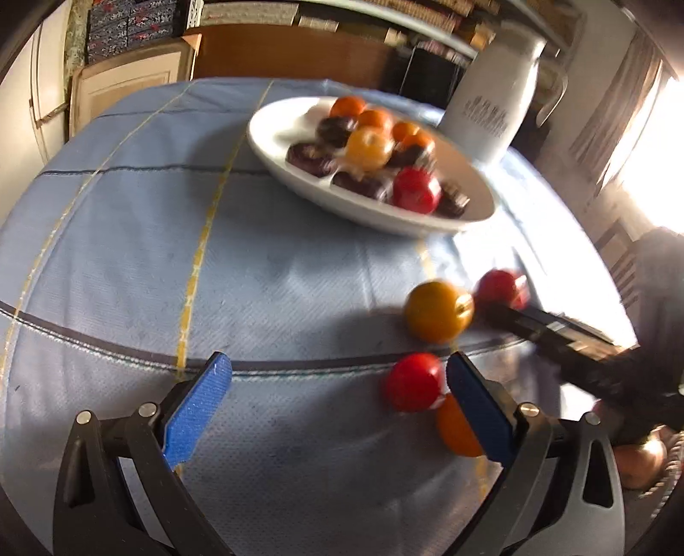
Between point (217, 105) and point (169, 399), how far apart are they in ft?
1.28

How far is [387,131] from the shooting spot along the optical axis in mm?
248

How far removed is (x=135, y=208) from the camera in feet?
0.50

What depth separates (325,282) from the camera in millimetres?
158

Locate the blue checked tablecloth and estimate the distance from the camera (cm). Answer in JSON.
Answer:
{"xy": [278, 278], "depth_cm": 15.2}

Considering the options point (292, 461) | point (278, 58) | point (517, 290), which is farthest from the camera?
point (278, 58)

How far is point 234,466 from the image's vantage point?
0.09 meters

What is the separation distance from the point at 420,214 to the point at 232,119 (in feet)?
0.86

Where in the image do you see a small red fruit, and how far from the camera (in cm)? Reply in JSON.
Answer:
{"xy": [413, 382], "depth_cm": 10.9}

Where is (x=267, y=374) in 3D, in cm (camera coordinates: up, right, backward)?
(-4.5, -3.4, -11.8)

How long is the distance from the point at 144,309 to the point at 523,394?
25.1 centimetres

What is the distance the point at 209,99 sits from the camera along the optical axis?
30.6cm

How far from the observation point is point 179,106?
27.7cm

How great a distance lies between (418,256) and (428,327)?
0.07 m

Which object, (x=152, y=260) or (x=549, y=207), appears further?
(x=549, y=207)

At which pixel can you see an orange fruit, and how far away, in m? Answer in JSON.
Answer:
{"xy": [455, 430], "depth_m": 0.102}

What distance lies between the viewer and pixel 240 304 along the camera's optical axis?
0.446 ft

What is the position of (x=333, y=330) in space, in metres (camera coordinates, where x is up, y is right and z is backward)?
(-0.026, -0.002, -0.141)

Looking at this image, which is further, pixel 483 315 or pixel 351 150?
pixel 351 150

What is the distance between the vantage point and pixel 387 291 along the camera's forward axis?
16.6 centimetres
